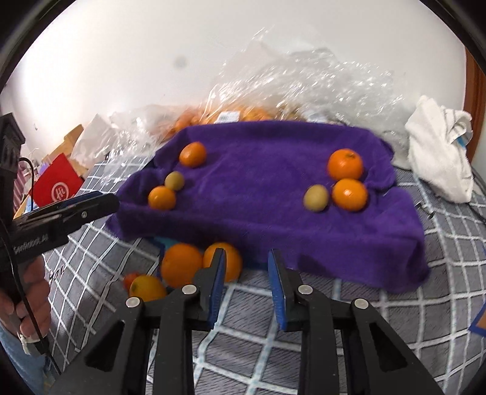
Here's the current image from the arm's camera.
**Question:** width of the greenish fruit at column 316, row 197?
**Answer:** Approximately 2.5 cm.

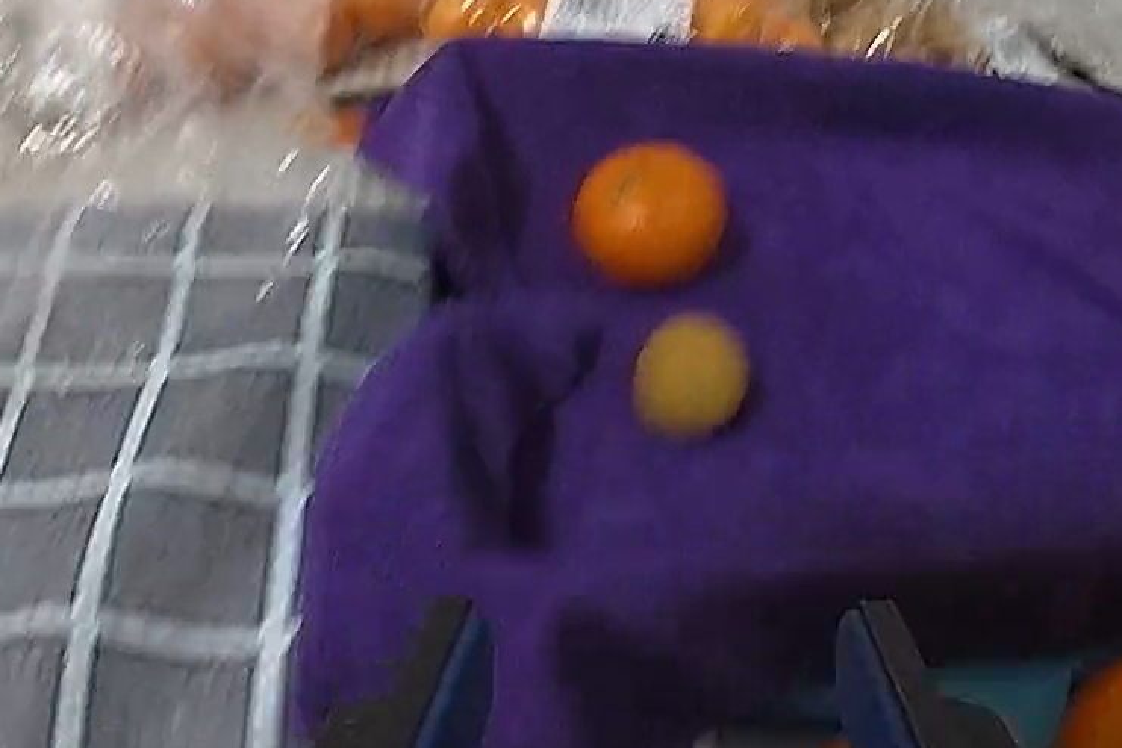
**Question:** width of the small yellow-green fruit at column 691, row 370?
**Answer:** Approximately 2.7 cm.

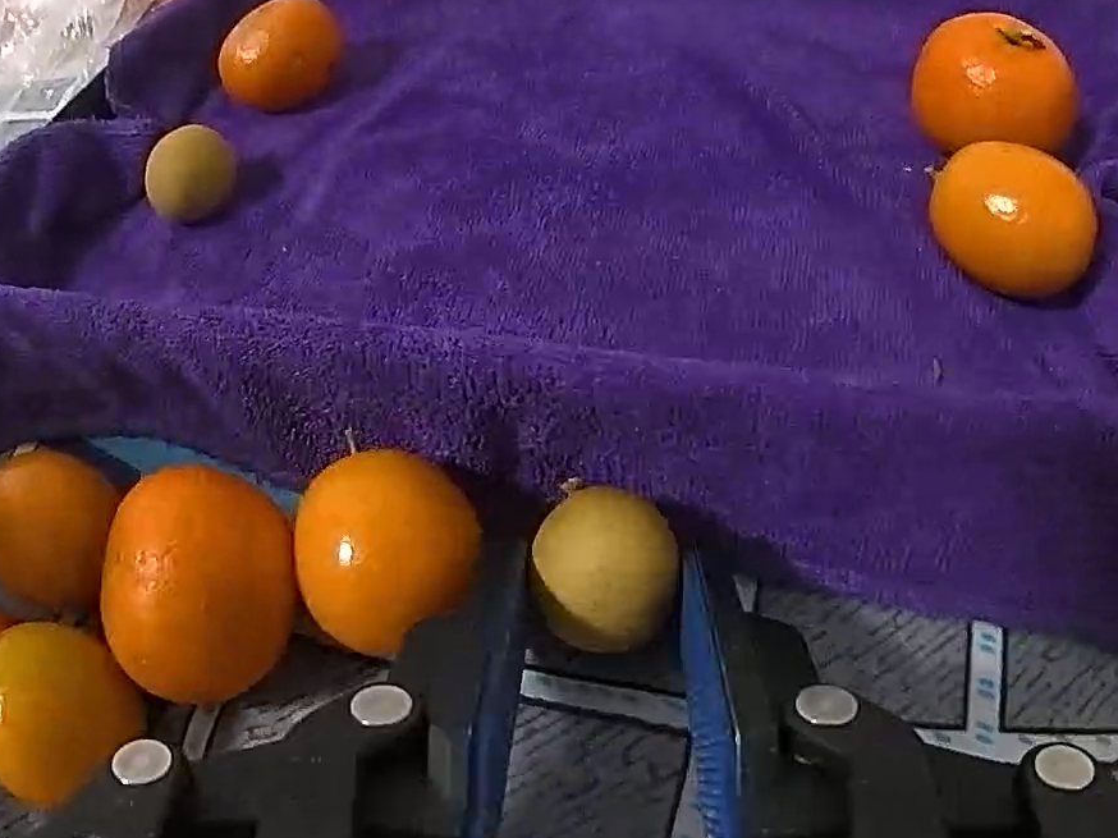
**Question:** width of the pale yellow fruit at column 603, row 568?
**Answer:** Approximately 2.2 cm.

